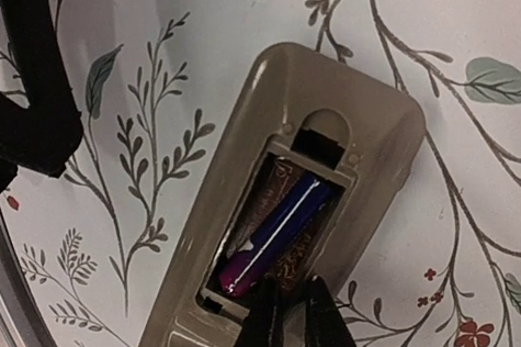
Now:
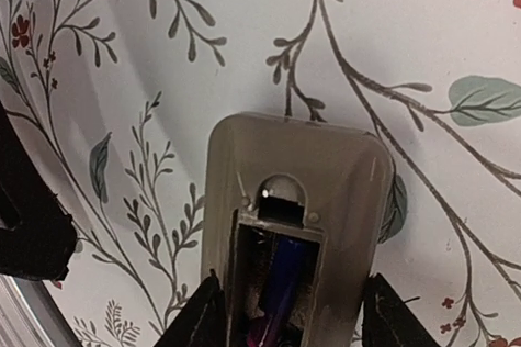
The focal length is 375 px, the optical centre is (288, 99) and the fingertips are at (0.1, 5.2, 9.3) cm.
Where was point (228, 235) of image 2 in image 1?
[252, 163]
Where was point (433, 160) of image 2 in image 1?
[442, 126]
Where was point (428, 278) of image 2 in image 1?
[416, 244]
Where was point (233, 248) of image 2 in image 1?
[251, 177]
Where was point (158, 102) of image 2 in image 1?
[183, 22]
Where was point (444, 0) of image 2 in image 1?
out of view
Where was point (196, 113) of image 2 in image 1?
[222, 39]
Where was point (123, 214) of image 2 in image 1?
[112, 133]
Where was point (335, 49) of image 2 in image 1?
[372, 6]
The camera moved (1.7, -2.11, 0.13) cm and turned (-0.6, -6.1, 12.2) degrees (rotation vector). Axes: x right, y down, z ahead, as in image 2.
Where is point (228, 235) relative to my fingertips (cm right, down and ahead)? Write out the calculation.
Match in image 1: (252, 163)
Lens distortion: too large to triangulate
Depth ~ 9.2 cm
Right of the camera ~ -1.5 cm
Down from the camera ~ 3.5 cm
Offset = (right, down, depth) - fingertips = (-1.5, 3.5, 9.2) - (0.1, 5.2, 9.3) = (-1.6, -1.7, -0.1) cm
If I closed now, would that point be between the fingertips? maybe
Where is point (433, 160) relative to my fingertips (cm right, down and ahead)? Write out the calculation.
Match in image 1: (442, 126)
Lens distortion: small
Without the rotation = (442, 126) rotated by (0.6, 6.1, -12.2) degrees = (493, 84)
Disparity in y = 84 - 160 = -76 px
Pixels from centre = 84 - 99 = -15 px
Depth = (focal length * move down - pixels from centre * move ahead) / disparity = (375 * (-2.11) - (-15) * 0.13) / (-76) = (-791.25 - (-1.95)) / (-76) = -789.3 / (-76) = 10.4 cm
Right of the camera ~ 4.3 cm
Down from the camera ~ 1.8 cm
Offset = (right, down, depth) - fingertips = (4.3, 1.8, 10.4) - (0.1, 5.2, 9.3) = (4.2, -3.4, 1.1) cm
If I closed now, would that point be between the fingertips? no
